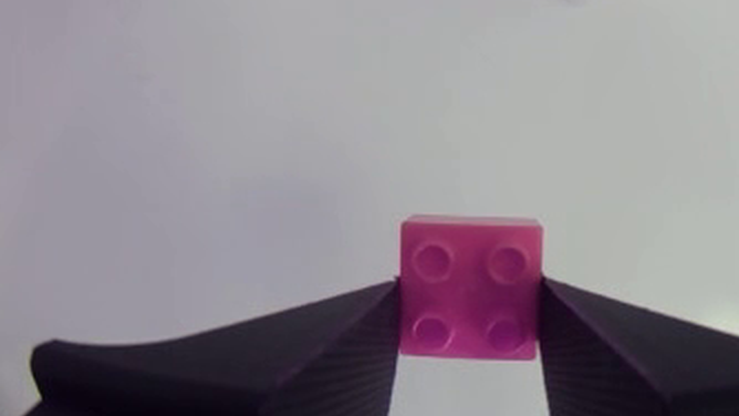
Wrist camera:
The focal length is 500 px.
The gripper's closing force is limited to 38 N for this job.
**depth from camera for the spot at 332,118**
I'd estimate 0.281 m.

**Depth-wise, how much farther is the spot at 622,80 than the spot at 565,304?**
0.170 m farther.

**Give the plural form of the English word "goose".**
The plural of "goose" is "geese".

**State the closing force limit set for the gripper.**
The closing force limit is 38 N.

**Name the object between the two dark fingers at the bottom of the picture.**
A pink toy building brick

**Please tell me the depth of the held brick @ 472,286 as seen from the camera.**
I'd say 0.101 m.

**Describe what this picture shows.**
Two black gripper fingers hold a pink four-studded toy brick over a plain, whitish surface.

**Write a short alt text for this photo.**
A pink toy brick is gripped between two dark gripper fingers above a pale surface.

